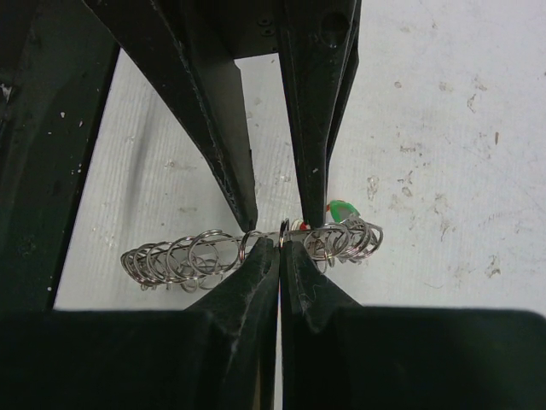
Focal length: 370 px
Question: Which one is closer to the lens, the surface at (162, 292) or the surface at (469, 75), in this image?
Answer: The surface at (162, 292).

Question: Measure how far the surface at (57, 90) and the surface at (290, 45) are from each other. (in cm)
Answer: Roughly 25.3 cm.

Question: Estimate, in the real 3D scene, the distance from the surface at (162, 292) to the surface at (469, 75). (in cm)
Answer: Around 34.1 cm.

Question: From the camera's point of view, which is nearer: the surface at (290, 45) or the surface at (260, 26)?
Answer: The surface at (290, 45) is closest.

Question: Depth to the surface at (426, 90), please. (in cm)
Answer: 34.0 cm or so.

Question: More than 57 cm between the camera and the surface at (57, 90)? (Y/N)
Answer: N

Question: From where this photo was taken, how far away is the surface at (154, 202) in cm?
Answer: Maybe 28.8 cm.

